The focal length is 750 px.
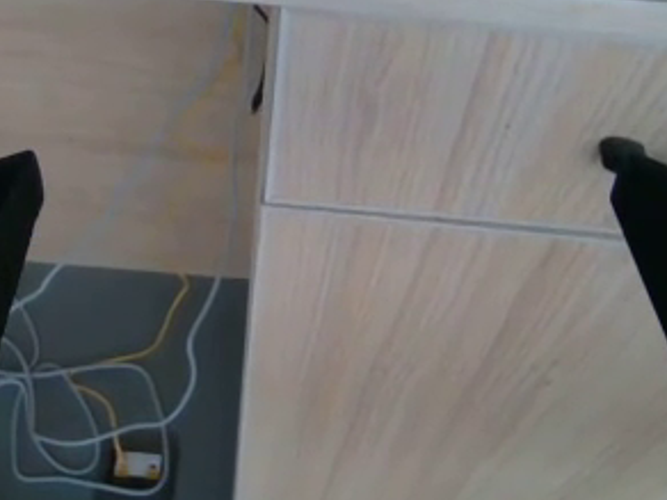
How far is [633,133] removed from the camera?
0.349 meters

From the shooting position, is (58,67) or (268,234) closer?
(268,234)

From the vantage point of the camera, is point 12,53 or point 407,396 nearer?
point 407,396

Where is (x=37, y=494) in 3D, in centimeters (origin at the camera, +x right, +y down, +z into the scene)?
(-40.6, 33.5, 103.1)

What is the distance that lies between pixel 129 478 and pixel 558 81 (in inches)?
35.80

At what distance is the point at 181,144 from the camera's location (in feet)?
3.256

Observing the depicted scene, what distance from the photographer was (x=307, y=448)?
2.126ft

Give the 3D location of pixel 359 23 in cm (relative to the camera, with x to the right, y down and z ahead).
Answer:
(1.0, -9.2, 30.3)

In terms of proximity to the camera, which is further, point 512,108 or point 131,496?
point 131,496

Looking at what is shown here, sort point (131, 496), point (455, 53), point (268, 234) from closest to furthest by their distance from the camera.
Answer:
point (455, 53), point (268, 234), point (131, 496)

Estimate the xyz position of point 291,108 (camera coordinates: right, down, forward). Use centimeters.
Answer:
(-1.9, -6.4, 34.0)

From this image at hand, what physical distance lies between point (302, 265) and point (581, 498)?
435 millimetres

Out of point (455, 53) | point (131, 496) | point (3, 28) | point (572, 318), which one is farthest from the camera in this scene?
point (131, 496)

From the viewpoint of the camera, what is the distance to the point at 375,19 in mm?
301

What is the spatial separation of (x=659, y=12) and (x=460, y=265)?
0.176 meters

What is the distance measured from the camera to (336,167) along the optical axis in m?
0.366

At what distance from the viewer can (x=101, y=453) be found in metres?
1.064

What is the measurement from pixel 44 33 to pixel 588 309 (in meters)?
0.687

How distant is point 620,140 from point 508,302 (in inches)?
5.37

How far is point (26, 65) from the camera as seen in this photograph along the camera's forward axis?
0.888 meters

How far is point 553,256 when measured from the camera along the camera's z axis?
0.419 metres

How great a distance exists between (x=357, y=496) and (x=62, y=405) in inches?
21.52

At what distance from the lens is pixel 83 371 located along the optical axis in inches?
44.09
